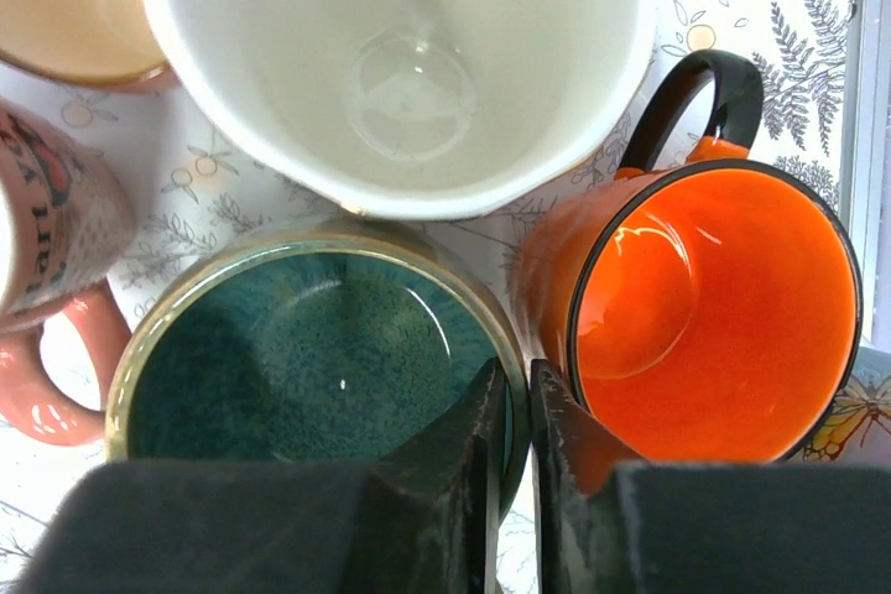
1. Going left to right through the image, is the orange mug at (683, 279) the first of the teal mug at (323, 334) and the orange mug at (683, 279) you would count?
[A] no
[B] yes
A
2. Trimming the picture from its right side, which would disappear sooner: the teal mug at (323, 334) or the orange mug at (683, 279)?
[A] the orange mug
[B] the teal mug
A
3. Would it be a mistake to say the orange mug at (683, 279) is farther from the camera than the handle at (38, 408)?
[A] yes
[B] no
B
